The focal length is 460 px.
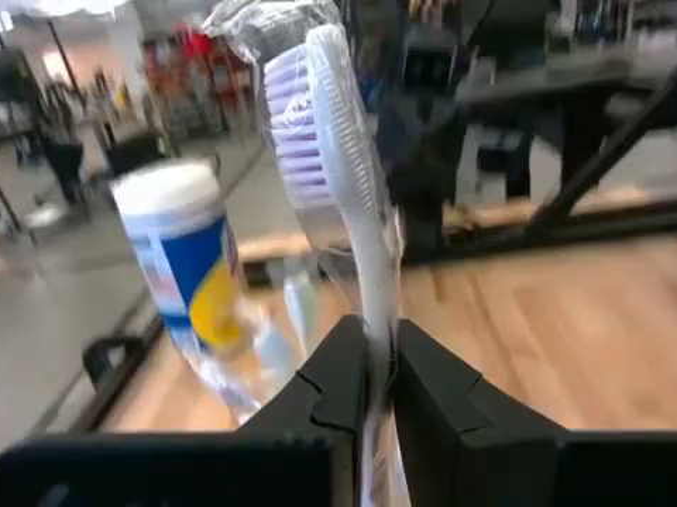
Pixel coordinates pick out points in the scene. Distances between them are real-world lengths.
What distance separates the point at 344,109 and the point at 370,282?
3.4cm

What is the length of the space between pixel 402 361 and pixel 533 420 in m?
0.029

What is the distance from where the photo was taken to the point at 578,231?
557 mm

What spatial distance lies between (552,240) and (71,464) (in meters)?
0.603

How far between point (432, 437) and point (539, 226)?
55.8 centimetres

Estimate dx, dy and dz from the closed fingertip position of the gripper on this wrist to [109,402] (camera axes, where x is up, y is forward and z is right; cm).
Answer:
(-12.6, 33.1, -23.3)

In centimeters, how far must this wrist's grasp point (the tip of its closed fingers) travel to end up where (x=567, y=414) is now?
28.6

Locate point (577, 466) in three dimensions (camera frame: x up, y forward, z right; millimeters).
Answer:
(-17, 36, 19)

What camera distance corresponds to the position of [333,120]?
87 mm

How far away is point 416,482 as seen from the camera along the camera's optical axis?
78 millimetres

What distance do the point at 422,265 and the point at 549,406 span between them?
260mm

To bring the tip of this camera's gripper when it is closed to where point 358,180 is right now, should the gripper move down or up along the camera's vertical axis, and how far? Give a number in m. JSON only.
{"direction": "up", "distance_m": 0.034}

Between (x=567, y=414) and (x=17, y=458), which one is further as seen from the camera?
(x=567, y=414)

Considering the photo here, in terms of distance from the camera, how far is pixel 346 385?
0.072 m

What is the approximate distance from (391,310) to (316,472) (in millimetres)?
60

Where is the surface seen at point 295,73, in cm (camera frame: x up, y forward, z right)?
(3.5, 8.8, -0.8)

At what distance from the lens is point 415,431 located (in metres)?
0.078

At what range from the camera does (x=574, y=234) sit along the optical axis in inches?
21.96

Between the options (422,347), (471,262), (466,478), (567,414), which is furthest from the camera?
(471,262)

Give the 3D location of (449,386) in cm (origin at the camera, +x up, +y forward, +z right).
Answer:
(-2.1, 7.2, 1.7)

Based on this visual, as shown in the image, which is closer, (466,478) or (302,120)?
(466,478)

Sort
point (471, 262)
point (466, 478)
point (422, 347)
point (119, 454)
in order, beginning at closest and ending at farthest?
point (119, 454) < point (466, 478) < point (422, 347) < point (471, 262)

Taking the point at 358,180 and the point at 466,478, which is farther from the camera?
the point at 358,180

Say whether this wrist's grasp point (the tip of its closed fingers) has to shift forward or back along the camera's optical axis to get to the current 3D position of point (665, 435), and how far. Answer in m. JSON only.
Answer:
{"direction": "back", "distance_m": 0.074}

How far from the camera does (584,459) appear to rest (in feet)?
0.117

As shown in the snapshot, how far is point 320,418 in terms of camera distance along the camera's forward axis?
0.061 metres

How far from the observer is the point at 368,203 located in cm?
9.1
